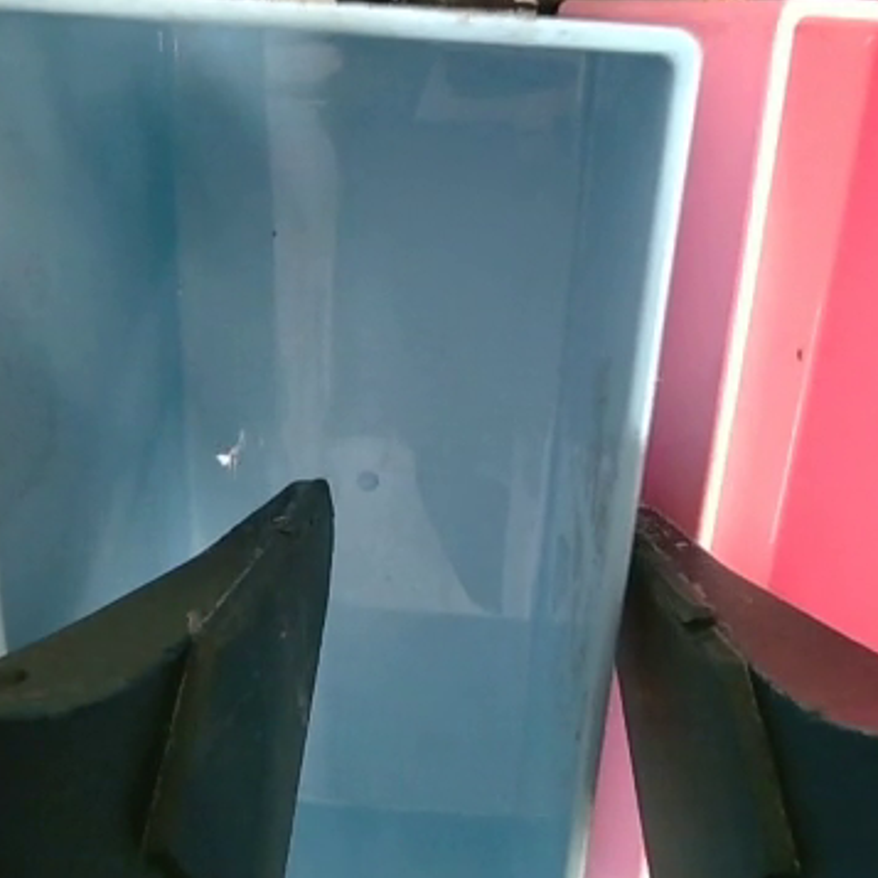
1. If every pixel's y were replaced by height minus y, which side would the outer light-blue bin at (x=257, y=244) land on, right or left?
Left.
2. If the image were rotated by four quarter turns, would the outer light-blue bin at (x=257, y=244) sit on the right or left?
Left.
